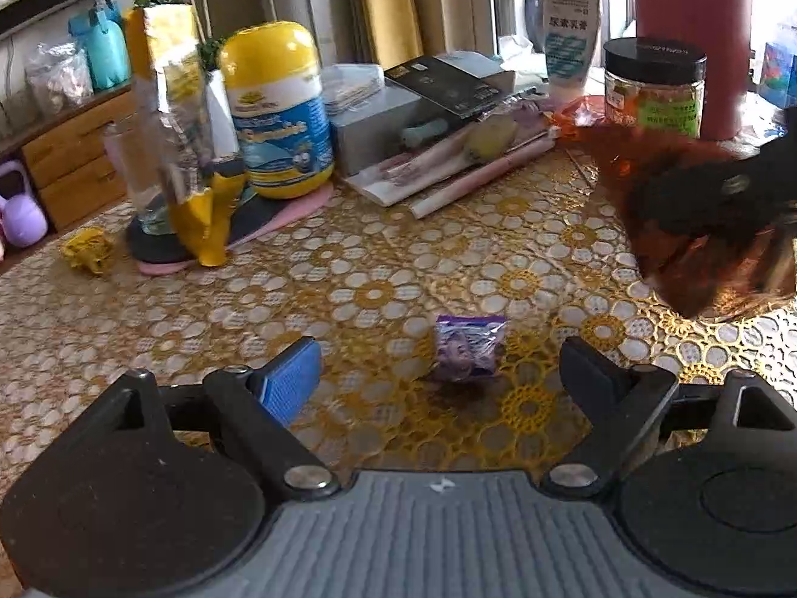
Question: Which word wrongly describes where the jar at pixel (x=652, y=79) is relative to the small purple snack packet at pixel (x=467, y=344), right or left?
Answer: left

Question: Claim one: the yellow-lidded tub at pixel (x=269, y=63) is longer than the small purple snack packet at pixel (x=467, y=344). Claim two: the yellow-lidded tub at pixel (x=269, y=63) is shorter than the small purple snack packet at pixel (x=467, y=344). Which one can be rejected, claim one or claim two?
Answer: claim two

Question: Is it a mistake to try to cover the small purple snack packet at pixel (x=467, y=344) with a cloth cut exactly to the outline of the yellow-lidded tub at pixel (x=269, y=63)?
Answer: no

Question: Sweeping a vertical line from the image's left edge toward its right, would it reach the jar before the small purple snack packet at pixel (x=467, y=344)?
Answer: no

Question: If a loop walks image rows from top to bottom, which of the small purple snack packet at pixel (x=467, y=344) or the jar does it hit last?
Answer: the small purple snack packet

